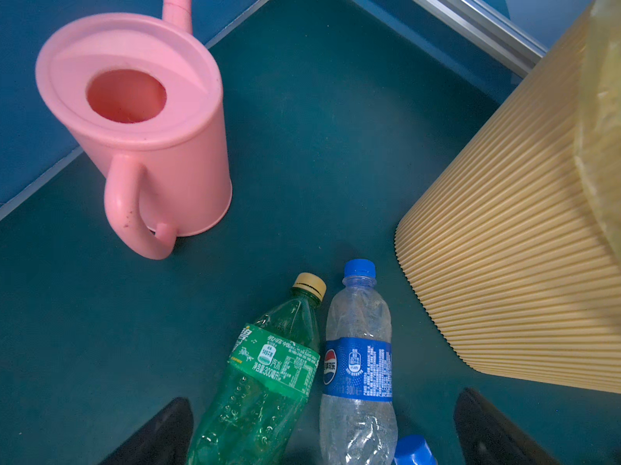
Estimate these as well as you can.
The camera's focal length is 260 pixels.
[request] Shifting the blue-capped bottle seen at (356,410) which way, right or left in the camera view, would widen the horizontal gap between it and the green bottle seen at (245,428)?
[reply] right
[request] Which way would a fan aimed from the blue-capped bottle seen at (356,410) at the green bottle seen at (245,428) push the air, right or left as seen by the camera?
[reply] left
